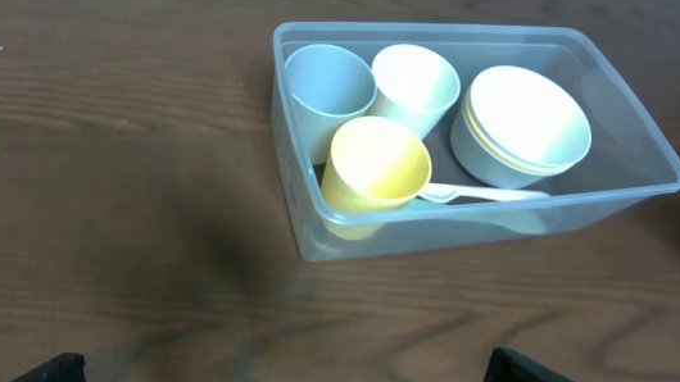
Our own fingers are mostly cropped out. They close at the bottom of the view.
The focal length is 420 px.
The gripper's remaining advance to be level with the container at pixel (629, 171) is 0.28 m.
Measured left/right from the fingertips, the yellow cup at pixel (379, 166) sits 0.08 m to the right.
Along the tool axis, the yellow cup at pixel (379, 166) sits beyond the tool tip by 0.25 m.
I need to move sideways to line up with the container at pixel (629, 171), and the move is 0.31 m to the right.
